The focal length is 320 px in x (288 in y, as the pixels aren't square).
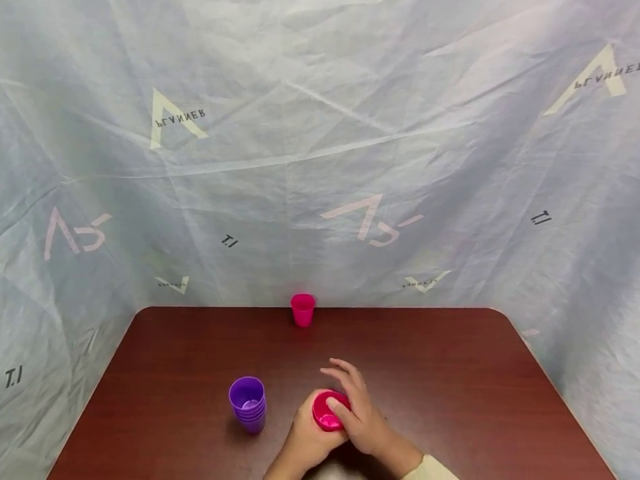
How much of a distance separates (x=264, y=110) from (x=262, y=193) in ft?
0.50

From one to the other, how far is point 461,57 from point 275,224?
391 mm

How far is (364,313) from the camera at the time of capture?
89.8 centimetres

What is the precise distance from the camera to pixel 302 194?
0.55 m

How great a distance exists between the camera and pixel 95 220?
0.60 metres

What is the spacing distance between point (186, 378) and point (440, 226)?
665 mm

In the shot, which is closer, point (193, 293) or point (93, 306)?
point (93, 306)

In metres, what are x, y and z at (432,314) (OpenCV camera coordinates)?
(0.304, 0.228, 0.915)

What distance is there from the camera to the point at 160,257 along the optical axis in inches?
27.81

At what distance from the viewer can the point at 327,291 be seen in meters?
0.79

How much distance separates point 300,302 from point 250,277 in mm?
149

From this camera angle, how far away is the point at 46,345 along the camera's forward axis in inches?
18.61

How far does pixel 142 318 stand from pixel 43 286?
394mm

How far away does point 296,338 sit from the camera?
0.80 meters

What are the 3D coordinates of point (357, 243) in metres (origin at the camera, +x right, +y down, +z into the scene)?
(0.073, 0.008, 0.657)

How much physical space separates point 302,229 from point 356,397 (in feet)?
1.09

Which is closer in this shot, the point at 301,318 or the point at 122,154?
the point at 122,154

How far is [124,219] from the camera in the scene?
0.62m

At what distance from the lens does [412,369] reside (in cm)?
74.9

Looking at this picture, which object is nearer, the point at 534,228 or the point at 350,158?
the point at 350,158

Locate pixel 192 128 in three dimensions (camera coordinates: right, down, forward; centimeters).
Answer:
(-19.2, -18.8, 45.5)

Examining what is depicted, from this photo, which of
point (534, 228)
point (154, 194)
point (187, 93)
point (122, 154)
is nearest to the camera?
point (187, 93)

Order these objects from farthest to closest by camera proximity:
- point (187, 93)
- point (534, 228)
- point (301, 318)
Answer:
point (301, 318) → point (534, 228) → point (187, 93)
